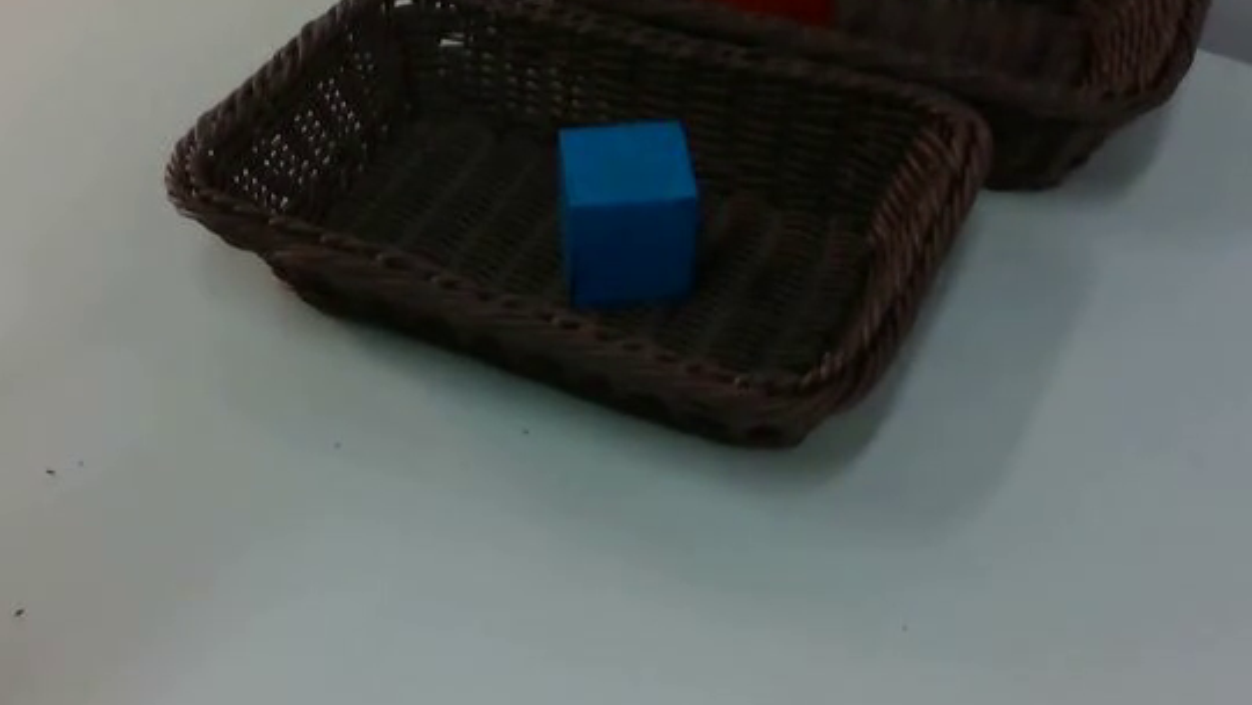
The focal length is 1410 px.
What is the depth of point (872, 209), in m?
0.588
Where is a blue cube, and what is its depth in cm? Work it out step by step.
Location: (631, 198)
Edges: (624, 123), (636, 301)
Size in the image = sqrt((636 - 624)^2 + (301 - 123)^2) = 178 px
Physical size: about 7.0 cm
Distance from the camera = focal length * physical size / size in the image = 1410 * 7.0 / 178 = 55.4 cm
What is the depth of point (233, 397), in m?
0.562
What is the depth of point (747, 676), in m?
0.464
